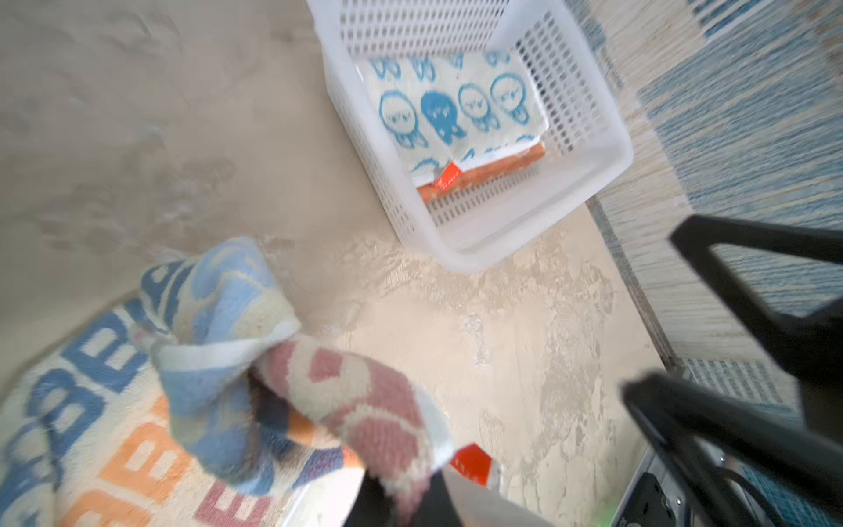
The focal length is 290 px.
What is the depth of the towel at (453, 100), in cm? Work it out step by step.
True span ≈ 13.4 cm
Edge pixels: (439, 57), (476, 167)
Apparent span = √((476 − 439)² + (167 − 57)²) = 116 px
Distance from the camera = focal length × true span / apparent span = 290 × 13.4 / 116 = 33.5 cm
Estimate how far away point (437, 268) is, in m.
0.33
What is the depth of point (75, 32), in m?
0.23
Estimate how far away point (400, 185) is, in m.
0.22
